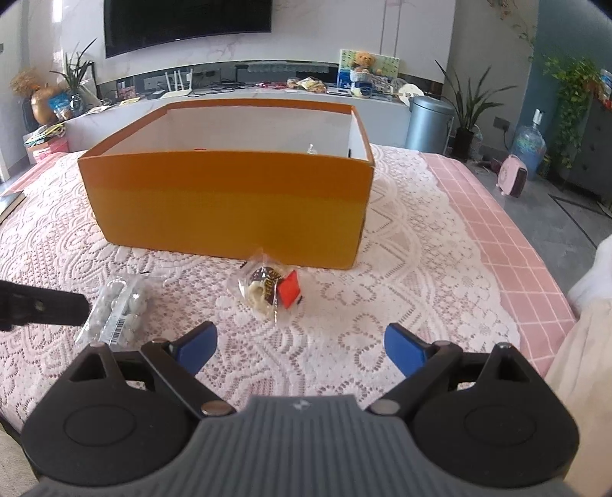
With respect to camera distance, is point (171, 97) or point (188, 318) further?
point (171, 97)

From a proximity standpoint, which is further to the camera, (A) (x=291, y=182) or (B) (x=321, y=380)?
(A) (x=291, y=182)

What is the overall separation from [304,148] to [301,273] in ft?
0.723

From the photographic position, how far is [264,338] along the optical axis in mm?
222

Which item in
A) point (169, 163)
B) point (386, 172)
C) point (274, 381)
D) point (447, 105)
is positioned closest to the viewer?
point (274, 381)

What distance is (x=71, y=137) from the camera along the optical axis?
1471mm

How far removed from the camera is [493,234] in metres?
0.354

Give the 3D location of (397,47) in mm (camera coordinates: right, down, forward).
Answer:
(613, -1359, 1414)

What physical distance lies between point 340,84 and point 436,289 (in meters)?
1.754

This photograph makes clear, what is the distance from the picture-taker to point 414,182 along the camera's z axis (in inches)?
17.43

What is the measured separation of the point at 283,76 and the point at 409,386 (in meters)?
2.014

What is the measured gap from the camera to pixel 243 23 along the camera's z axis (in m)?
1.252

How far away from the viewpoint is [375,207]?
0.374 metres

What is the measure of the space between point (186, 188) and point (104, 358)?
19.3cm

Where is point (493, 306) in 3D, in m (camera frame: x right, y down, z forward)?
(0.204, 0.052, 0.254)

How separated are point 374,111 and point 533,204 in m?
1.172

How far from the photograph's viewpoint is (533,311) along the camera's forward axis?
248mm

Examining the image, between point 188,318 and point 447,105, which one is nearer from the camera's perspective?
point 188,318

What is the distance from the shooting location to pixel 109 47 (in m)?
1.214

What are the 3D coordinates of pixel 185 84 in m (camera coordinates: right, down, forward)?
(-0.773, -1.145, 1.525)

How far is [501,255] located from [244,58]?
72.86 inches

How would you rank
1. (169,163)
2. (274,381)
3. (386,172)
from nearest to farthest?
(274,381) → (169,163) → (386,172)

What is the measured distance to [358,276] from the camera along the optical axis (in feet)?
0.914
